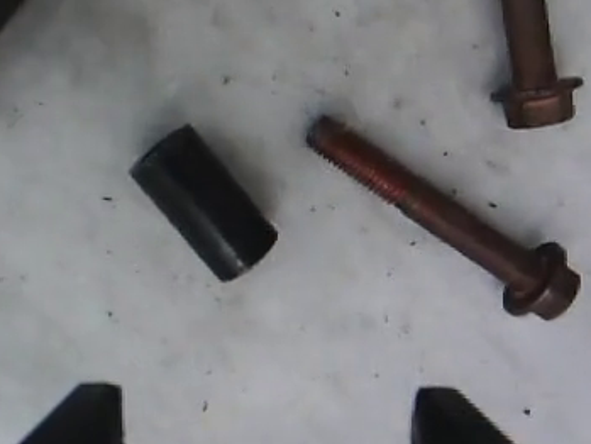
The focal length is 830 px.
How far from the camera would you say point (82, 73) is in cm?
18.5

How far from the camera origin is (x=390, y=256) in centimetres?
20.8

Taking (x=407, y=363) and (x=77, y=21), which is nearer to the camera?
(x=77, y=21)

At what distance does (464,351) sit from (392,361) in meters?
0.019

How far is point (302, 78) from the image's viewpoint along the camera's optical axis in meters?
0.194

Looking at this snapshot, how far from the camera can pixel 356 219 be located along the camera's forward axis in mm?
204

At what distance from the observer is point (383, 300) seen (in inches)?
8.27

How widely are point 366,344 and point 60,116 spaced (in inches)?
3.68

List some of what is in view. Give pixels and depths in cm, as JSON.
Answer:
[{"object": "rust-brown bolt", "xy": [446, 217], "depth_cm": 19.8}]

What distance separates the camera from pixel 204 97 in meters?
0.191

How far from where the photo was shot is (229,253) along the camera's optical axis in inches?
7.27

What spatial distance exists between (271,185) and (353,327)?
0.042 m

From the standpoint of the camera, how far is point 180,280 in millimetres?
201

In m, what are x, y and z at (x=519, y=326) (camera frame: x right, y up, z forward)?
(0.057, -0.027, 0.218)

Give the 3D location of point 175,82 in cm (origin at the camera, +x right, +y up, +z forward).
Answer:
(-2.7, 3.2, 18.9)

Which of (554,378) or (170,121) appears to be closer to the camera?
(170,121)

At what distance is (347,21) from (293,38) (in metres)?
0.013
